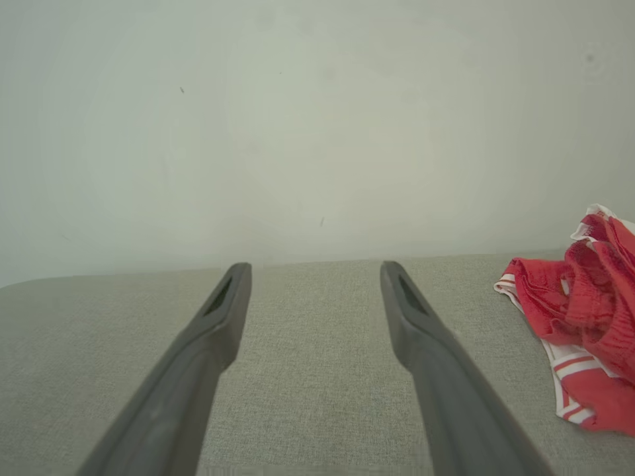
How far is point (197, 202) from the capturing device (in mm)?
584

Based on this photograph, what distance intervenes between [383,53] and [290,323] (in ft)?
1.200

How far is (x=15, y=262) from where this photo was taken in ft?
2.448

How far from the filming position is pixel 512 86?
0.421 meters

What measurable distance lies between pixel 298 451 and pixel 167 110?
506 mm

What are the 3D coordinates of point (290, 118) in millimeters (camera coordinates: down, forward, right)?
(-180, 487, -41)

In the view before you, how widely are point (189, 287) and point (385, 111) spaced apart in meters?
0.364

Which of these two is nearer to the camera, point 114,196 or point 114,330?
point 114,330

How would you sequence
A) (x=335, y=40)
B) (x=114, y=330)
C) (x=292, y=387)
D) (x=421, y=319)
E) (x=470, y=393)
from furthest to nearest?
(x=335, y=40), (x=114, y=330), (x=292, y=387), (x=421, y=319), (x=470, y=393)

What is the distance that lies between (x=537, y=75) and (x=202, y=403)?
524mm

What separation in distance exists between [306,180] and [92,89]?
1.219ft

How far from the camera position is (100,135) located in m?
0.550

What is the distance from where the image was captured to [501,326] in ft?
0.929

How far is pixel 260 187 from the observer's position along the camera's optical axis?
0.552 meters

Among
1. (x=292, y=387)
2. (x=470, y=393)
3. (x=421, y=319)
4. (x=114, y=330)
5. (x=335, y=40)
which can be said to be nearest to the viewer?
(x=470, y=393)

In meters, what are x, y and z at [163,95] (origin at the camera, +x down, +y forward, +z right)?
(-0.221, 0.501, -0.239)

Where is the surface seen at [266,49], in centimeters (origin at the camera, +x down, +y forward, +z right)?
(-26.1, 44.6, -7.1)

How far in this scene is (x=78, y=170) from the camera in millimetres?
592

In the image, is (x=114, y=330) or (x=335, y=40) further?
(x=335, y=40)

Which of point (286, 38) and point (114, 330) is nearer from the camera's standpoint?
point (114, 330)

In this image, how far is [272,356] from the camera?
0.292 meters

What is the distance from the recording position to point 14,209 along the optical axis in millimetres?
666

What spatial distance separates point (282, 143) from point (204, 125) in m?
0.127
